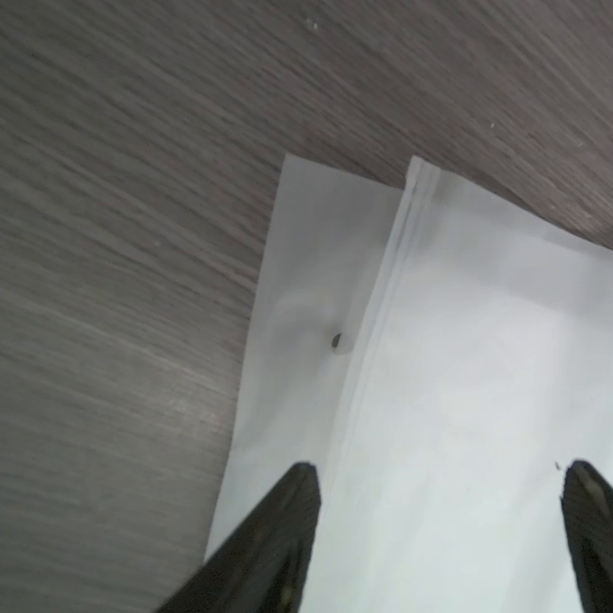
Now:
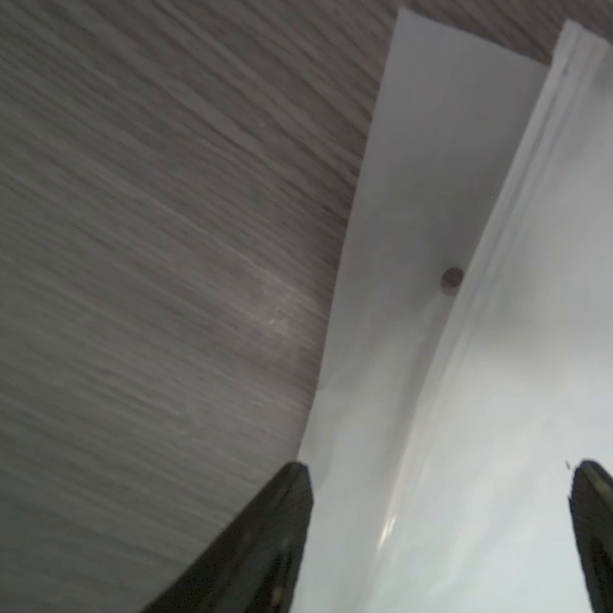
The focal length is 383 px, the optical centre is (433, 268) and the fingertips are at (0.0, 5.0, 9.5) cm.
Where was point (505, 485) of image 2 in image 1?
[407, 499]
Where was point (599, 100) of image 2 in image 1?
[439, 208]
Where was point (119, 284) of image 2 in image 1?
[21, 390]
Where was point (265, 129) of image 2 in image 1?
[159, 247]
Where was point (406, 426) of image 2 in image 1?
[323, 462]
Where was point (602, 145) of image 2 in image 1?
[444, 237]
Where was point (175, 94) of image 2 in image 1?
[80, 229]
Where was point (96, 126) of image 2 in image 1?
[4, 260]
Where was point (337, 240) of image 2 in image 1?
[232, 325]
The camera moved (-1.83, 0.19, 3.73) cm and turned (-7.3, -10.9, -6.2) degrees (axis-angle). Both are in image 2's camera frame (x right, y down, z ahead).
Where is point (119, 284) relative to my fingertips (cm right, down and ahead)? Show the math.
Same point in image 1: (21, 390)
Lens distortion: small
Corrected for the turn = (21, 390) rotated by (7.3, 10.9, 6.2) degrees = (153, 290)
Shift in x = 153 - 119 = 34 px
Pixels from centre = 153 - 433 = -280 px
Depth = (focal length * move right - pixels from centre * move ahead) / shift = (383 * (-1.83) - (-280) * 3.73) / 34 = (-700.89 - (-1044.4)) / 34 = 343.51 / 34 = 10.1 cm
Right of the camera = (x - centre x) * depth / focal length = (119 - 433) * 10.1 / 383 = -8.3 cm
Down from the camera = (y - centre y) * depth / focal length = (284 - 268) * 10.1 / 383 = 0.4 cm
Offset = (right, down, depth) - fingertips = (-8.3, 0.4, 10.1) - (0.0, 5.0, 9.5) = (-8.3, -4.6, 0.6) cm
Between the fingers? no
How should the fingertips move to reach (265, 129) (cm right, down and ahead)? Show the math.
Same point in image 1: (159, 247)
Lens distortion: small, but non-square pixels can throw off triangulation
Depth by eye ~ 9.3 cm
Right of the camera ~ -4.1 cm
Down from the camera ~ -3.1 cm
Offset = (right, down, depth) - fingertips = (-4.1, -3.1, 9.3) - (0.0, 5.0, 9.5) = (-4.1, -8.1, -0.2) cm
Between the fingers? no
